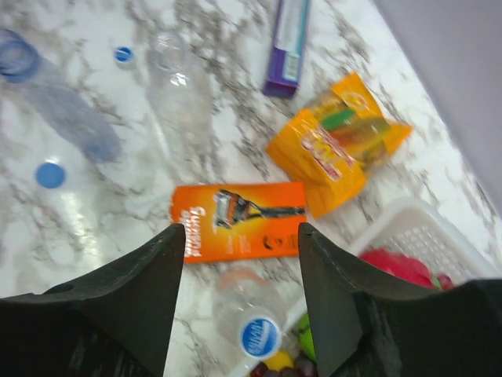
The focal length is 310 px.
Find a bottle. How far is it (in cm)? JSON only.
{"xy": [32, 74], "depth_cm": 22.5}
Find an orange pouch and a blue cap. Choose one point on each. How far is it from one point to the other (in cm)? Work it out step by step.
Orange pouch: at (232, 221), depth: about 40.7 cm
Blue cap: at (51, 176), depth: about 40.3 cm
Gap in the image plane: about 24.7 cm
Depth gap = 40.7 - 40.3 = 0.4 cm
Total distance = sqrt(gap in the image plane^2 + depth gap^2) = sqrt(24.7^2 + 0.4^2) = 24.7 cm
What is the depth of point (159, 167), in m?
0.43
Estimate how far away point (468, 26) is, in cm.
42.7
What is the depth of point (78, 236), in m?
0.39
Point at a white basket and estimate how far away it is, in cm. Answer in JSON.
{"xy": [409, 228], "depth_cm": 38.8}
